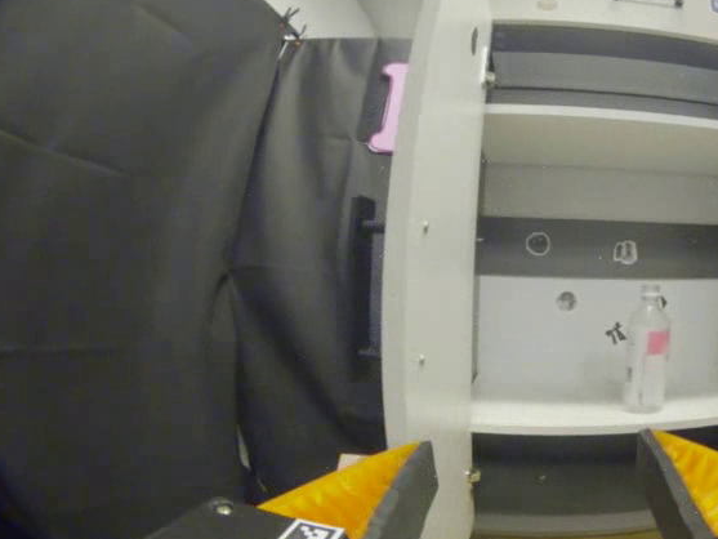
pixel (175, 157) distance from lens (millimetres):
1031
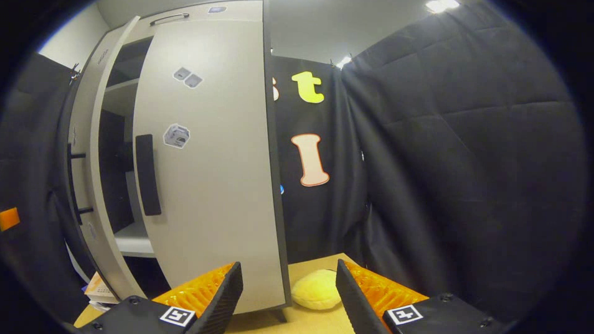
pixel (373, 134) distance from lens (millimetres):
1059
